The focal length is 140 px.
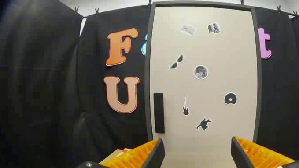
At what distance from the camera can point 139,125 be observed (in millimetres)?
1049

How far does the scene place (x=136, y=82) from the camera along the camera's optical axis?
1042 millimetres

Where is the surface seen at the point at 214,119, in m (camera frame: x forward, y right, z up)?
(0.395, 0.193, -0.129)

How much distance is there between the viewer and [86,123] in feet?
3.800

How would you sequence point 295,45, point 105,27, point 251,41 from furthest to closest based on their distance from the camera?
point 105,27, point 295,45, point 251,41

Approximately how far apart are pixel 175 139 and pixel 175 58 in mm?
293

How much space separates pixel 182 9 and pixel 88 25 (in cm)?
112.4

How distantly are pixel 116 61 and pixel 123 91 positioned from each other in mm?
268

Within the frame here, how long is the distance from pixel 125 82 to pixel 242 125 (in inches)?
33.91

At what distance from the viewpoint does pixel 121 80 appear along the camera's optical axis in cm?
108.0

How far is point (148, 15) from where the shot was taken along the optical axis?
1039 millimetres

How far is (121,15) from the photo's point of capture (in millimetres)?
1110

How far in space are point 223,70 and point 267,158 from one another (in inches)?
14.43

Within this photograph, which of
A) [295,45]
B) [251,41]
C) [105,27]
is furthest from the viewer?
[105,27]

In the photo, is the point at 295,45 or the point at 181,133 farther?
the point at 295,45

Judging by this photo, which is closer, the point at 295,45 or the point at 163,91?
the point at 163,91

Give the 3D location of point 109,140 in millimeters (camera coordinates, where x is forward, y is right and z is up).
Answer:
(1132, -382, -539)

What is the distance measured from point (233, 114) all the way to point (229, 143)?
0.380 feet

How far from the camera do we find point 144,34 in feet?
3.391

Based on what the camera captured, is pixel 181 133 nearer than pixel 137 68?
Yes

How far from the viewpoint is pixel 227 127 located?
38.4 cm

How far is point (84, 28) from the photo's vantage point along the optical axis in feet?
3.972

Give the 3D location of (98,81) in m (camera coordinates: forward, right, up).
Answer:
(1.143, -0.428, 0.019)
